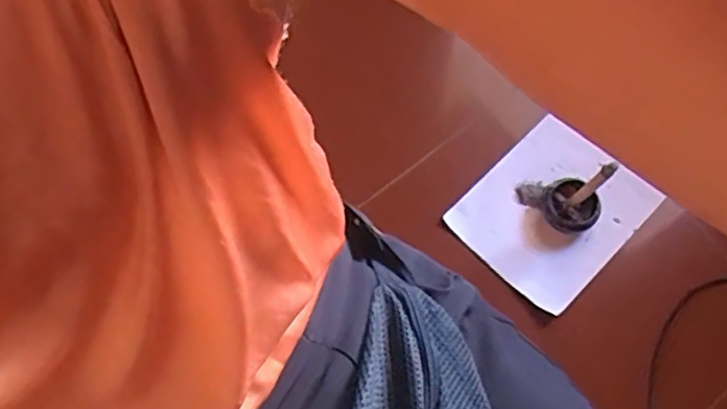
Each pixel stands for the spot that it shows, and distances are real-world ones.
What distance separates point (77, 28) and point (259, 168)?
9.6 cm

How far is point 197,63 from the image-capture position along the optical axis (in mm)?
180

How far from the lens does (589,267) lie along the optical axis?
3.588 ft

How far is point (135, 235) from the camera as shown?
211 mm

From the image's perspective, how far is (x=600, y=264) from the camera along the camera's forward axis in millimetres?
1092

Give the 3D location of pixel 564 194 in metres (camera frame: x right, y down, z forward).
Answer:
(0.326, -0.017, 1.064)

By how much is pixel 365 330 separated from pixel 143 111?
0.26 metres

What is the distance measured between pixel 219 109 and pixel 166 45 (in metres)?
0.04

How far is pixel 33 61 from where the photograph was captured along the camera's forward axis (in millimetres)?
157

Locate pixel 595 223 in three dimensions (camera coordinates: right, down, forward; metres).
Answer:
(0.380, 0.031, 1.071)

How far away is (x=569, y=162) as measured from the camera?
112.7 cm

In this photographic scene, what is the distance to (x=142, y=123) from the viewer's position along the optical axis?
18.3 centimetres

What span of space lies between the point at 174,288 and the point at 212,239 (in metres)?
0.03

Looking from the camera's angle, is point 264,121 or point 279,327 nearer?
point 264,121

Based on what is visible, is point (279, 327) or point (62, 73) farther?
point (279, 327)

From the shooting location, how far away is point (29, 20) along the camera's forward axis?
152 millimetres

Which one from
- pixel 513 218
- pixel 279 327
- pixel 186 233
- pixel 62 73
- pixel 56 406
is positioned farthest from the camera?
pixel 513 218

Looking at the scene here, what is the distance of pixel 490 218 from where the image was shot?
108.7 cm

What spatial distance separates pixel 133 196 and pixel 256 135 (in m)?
0.05

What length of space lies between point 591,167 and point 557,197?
0.305ft

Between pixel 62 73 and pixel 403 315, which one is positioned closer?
pixel 62 73

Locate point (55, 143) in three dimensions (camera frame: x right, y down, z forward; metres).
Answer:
(-0.078, -0.015, 0.171)

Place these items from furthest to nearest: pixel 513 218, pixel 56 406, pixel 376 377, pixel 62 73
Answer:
1. pixel 513 218
2. pixel 376 377
3. pixel 56 406
4. pixel 62 73
